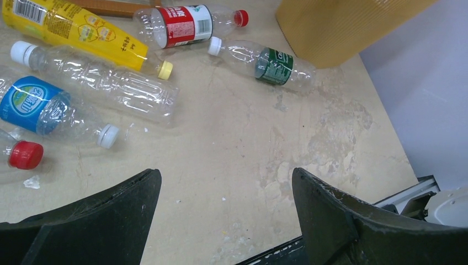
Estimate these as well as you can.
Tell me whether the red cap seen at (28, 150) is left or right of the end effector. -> Left.
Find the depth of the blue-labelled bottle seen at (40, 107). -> 27 centimeters.
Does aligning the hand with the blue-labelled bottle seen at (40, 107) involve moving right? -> Nope.
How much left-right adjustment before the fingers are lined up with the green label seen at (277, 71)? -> Right: 9 centimeters.
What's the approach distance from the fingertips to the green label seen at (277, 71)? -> 32 centimeters.
